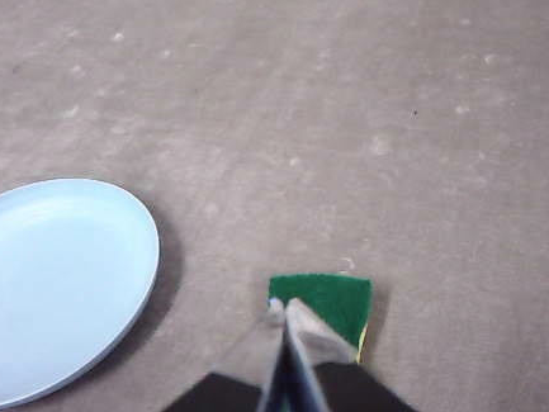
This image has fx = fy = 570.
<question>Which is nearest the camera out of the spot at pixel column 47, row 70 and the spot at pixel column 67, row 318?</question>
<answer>spot at pixel column 67, row 318</answer>
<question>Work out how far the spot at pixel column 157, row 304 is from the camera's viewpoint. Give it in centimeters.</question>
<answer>41.9</answer>
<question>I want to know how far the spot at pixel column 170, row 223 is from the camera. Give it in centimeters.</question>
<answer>47.2</answer>
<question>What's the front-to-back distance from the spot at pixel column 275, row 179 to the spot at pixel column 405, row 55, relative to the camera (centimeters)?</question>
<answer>9.5</answer>
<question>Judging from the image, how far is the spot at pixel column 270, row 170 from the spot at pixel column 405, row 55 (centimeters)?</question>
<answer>20.5</answer>
